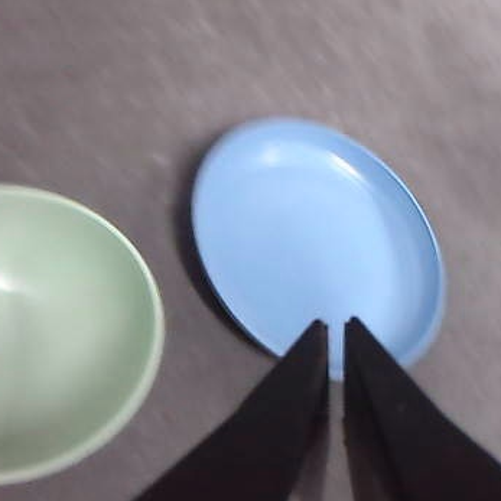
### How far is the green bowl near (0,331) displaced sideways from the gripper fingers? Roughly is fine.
left 7 inches

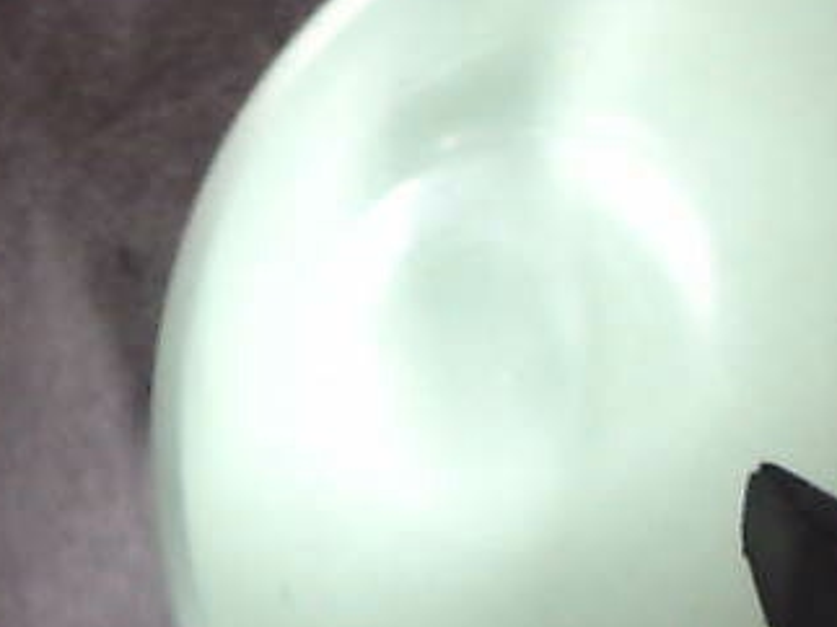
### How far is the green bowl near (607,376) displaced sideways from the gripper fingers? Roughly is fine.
right 2 inches

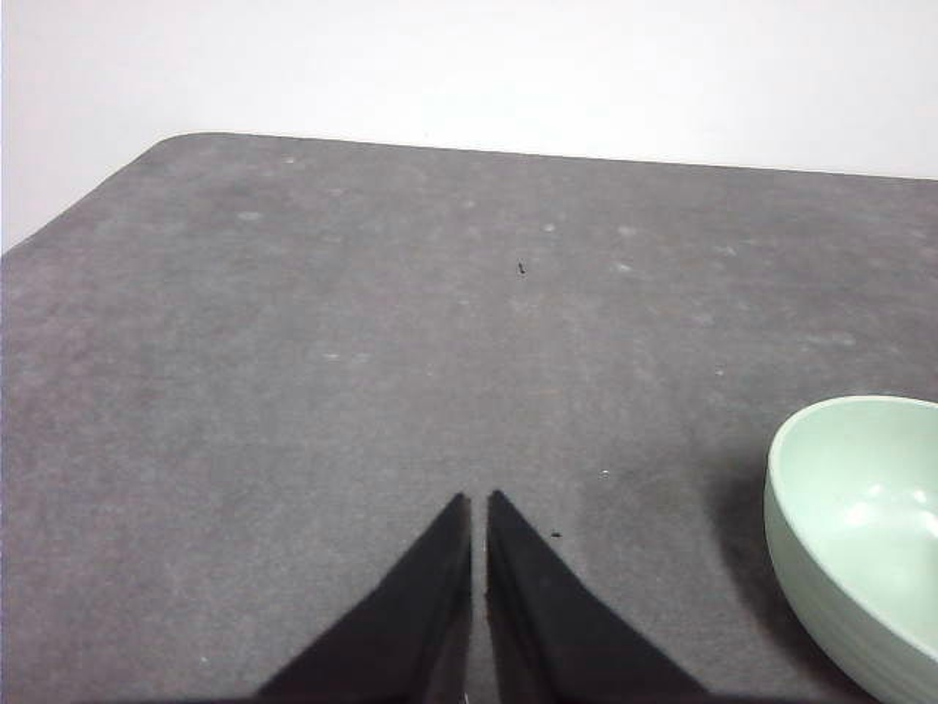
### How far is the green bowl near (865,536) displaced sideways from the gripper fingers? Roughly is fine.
right 6 inches

